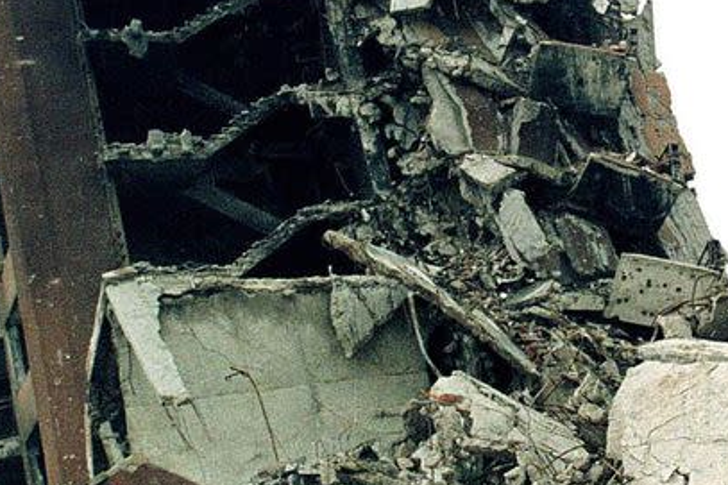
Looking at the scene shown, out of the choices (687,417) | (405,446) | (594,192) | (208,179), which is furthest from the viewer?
(208,179)

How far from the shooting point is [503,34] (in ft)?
57.5

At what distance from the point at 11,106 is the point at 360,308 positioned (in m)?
6.49

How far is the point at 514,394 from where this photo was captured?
42.0ft

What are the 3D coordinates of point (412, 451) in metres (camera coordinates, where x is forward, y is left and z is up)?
(13.40, -0.48, -2.07)

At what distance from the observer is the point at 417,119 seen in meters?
18.2

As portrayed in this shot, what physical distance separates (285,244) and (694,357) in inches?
419

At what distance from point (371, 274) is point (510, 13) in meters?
4.31

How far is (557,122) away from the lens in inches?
671

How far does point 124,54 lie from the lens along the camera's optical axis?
20.2m

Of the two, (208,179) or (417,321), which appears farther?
(208,179)

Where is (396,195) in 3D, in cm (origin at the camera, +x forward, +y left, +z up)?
(1797, -42, 61)

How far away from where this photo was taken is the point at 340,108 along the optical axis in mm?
18822

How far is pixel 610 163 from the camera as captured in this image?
16.2m

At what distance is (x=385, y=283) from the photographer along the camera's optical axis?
15241 millimetres

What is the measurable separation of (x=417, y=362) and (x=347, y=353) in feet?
2.83

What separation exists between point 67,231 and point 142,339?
4.52 metres

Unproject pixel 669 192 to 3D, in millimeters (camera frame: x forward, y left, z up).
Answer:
(16422, -3669, 599)

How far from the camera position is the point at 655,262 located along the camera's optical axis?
1447cm

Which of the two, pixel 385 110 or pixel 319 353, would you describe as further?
pixel 385 110

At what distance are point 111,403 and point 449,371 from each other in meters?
3.76

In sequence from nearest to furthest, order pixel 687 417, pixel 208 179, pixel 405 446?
pixel 687 417 < pixel 405 446 < pixel 208 179

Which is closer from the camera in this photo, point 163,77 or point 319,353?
point 319,353
